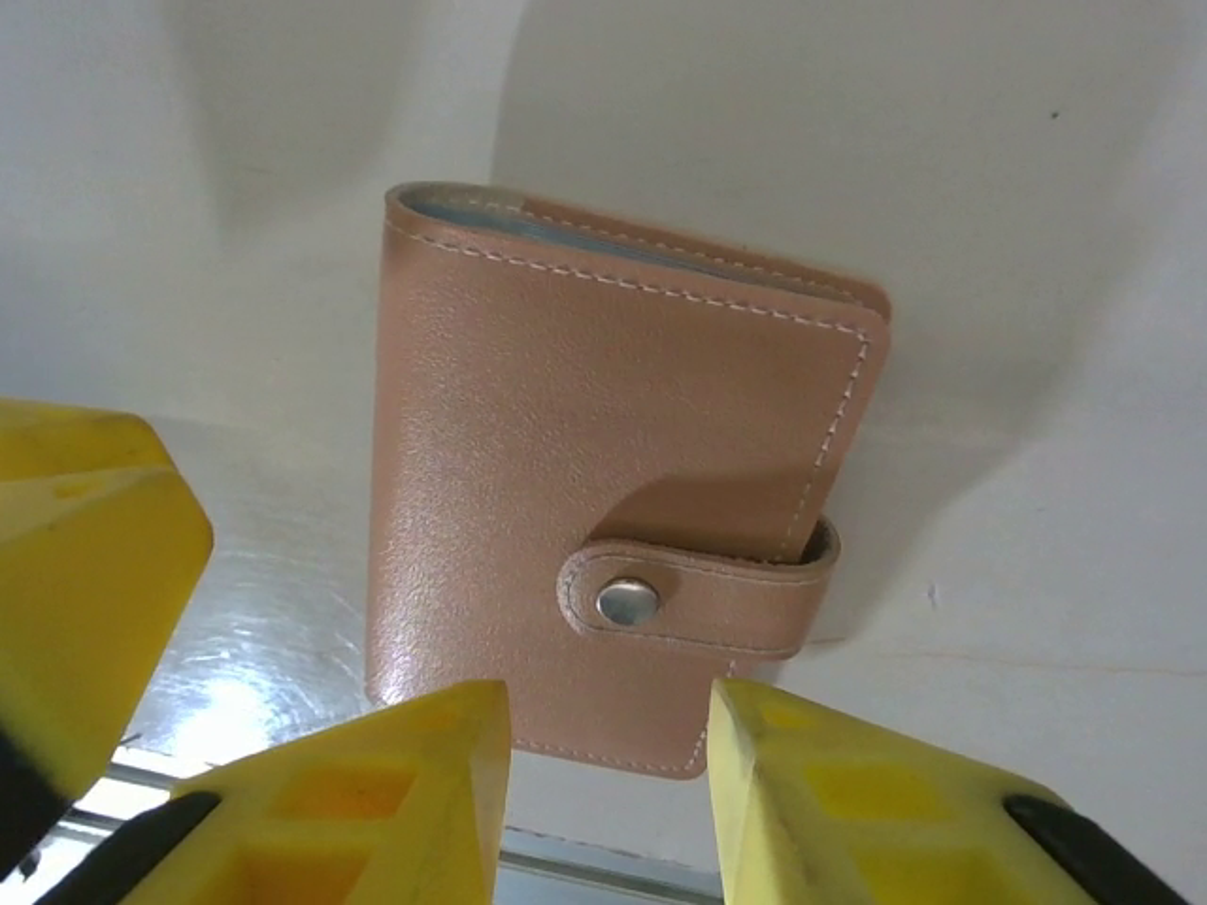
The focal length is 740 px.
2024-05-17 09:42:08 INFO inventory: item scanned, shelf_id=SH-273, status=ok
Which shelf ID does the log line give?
SH-273
What's the actual width across the card holder at pixel (x=623, y=493)?
78 millimeters
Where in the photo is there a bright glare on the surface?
at the lower left
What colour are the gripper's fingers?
yellow
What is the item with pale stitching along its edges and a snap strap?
a small wallet or card holder
